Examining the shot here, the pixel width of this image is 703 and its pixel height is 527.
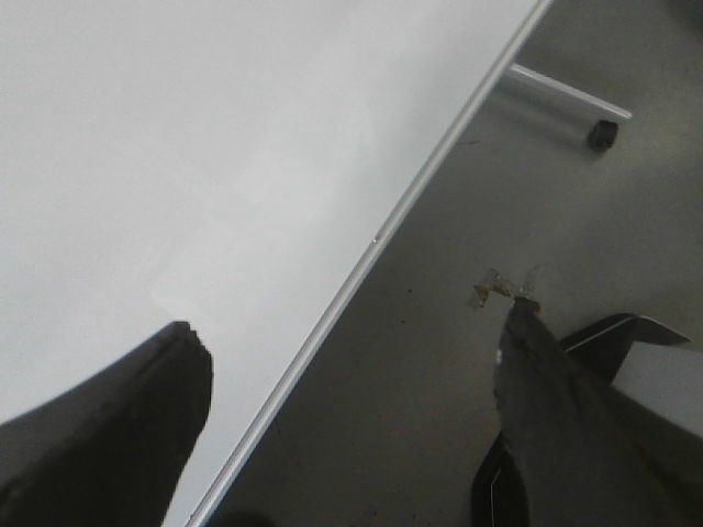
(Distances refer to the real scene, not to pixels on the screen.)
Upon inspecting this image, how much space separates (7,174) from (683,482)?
0.32m

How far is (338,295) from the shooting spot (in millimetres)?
464

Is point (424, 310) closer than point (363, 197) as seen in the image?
No

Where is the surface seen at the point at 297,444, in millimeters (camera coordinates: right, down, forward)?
(-107, 397, 1047)

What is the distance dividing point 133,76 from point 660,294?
3.435 feet

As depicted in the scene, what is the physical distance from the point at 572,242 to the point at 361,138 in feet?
2.63

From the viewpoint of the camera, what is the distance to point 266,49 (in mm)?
357

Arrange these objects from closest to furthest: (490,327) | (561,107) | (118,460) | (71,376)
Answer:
(118,460) → (71,376) → (490,327) → (561,107)

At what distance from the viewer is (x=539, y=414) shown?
97 mm

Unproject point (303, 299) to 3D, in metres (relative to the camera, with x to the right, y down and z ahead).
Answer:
(-0.040, 0.049, 0.437)

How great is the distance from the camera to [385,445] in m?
1.03

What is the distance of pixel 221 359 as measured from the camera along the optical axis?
396 millimetres

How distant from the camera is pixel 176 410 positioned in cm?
10.0

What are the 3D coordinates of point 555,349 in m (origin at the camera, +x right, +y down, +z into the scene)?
(0.037, 0.020, 0.098)

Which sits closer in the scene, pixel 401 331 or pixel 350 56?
pixel 350 56

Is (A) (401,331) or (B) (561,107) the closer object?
(A) (401,331)

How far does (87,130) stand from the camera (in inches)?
11.86

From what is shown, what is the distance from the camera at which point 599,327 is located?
98.4cm

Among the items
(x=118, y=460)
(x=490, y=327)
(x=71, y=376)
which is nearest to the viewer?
(x=118, y=460)

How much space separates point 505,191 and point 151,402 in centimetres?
112.9

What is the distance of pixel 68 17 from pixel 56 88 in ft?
0.13

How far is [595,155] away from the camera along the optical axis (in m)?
1.15

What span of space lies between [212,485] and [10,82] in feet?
1.04
